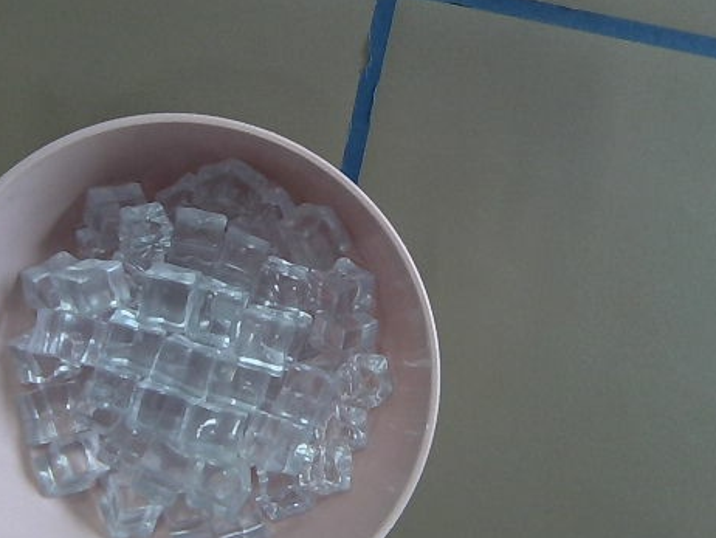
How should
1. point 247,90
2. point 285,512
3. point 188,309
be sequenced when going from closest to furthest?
point 188,309
point 285,512
point 247,90

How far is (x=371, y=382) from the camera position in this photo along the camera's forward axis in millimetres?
329

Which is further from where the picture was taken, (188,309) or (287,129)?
(287,129)

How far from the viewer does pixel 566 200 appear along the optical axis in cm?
37.0

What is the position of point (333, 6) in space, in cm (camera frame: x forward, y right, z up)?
(36.1, -1.2, 13.3)

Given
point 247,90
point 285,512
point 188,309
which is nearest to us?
point 188,309

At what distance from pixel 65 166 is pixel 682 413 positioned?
322mm

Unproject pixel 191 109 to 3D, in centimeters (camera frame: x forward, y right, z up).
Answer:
(36.2, -8.5, 8.2)

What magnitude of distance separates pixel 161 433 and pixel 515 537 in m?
0.192

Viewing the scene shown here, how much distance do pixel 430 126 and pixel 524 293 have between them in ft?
0.324

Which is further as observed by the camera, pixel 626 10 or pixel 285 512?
pixel 626 10

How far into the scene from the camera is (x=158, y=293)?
1.005 feet

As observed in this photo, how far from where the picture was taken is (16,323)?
1.053 feet

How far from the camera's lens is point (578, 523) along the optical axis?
38.0 centimetres

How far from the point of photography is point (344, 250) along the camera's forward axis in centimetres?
32.4

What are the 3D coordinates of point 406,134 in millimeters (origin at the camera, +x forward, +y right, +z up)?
(366, 25, 69)

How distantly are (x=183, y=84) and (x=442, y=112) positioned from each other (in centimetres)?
13.3

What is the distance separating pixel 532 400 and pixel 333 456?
114 mm

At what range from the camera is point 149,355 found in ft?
1.016

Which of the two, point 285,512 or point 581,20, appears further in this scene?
point 581,20

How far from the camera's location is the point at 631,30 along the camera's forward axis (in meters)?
0.366

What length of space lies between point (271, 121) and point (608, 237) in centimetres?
18.2

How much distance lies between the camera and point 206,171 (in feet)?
1.047
